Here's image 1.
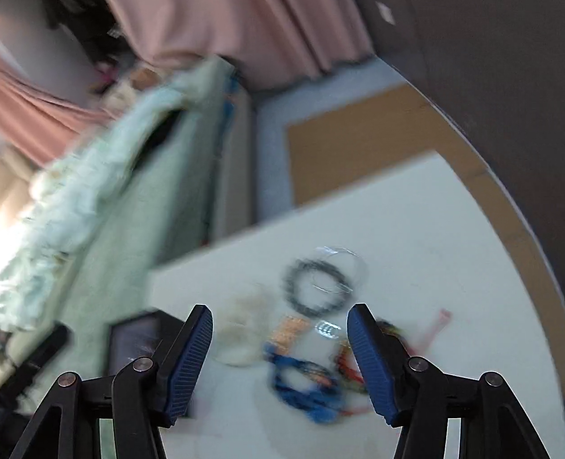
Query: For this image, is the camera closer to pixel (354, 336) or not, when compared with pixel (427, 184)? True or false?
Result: True
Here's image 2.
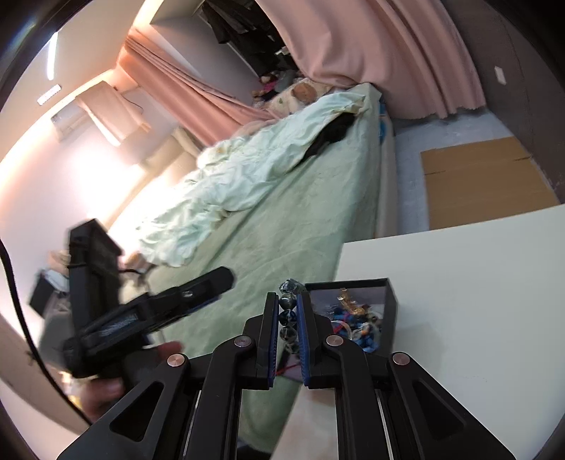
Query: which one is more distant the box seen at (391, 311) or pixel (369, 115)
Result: Pixel (369, 115) is further away.
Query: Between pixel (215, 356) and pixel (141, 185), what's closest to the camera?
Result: That's pixel (215, 356).
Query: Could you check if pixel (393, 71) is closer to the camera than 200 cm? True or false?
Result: True
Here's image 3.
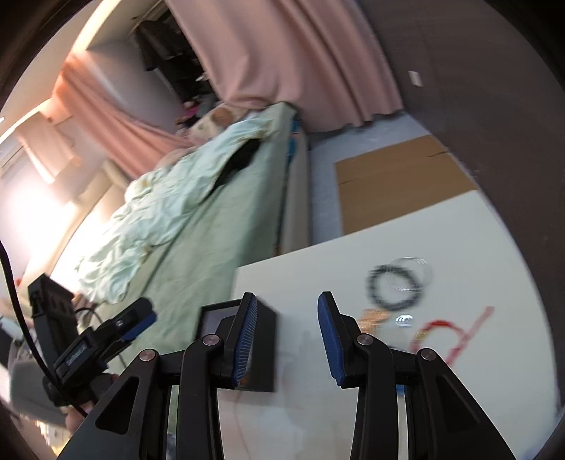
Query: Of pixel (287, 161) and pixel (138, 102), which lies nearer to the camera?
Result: Pixel (287, 161), by the look of it.
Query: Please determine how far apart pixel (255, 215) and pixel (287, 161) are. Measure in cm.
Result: Roughly 48.8 cm.
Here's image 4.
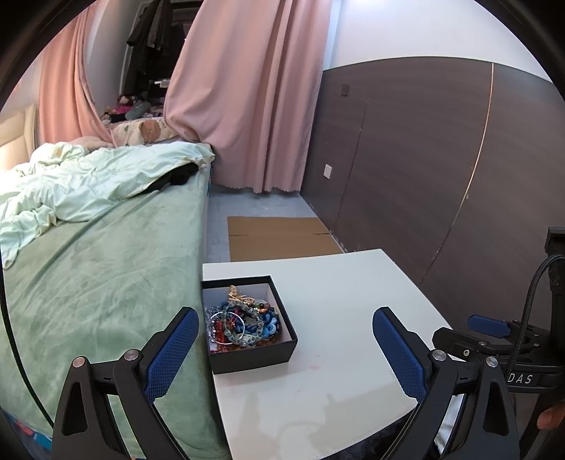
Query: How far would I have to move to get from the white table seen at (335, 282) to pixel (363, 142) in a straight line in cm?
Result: That's roughly 97.8 cm.
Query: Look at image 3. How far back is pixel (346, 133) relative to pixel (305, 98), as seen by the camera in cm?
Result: Estimated 23.3 cm.
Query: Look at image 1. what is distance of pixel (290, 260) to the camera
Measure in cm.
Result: It's about 29.4 cm away.
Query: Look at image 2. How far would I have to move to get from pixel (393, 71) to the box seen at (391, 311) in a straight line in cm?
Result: Around 145.5 cm.
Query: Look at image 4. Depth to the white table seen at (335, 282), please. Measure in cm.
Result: Roughly 41.3 cm from the viewpoint.
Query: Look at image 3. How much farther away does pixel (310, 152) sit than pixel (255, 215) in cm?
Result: Roughly 98.9 cm.
